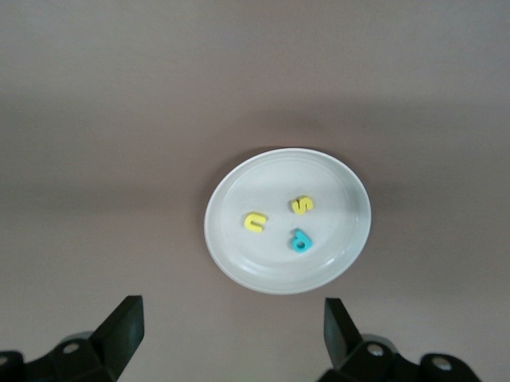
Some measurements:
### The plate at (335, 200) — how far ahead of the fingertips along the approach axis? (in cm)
21.4 cm.

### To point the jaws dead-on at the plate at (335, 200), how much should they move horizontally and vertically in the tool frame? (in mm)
Right 108 mm, up 25 mm.

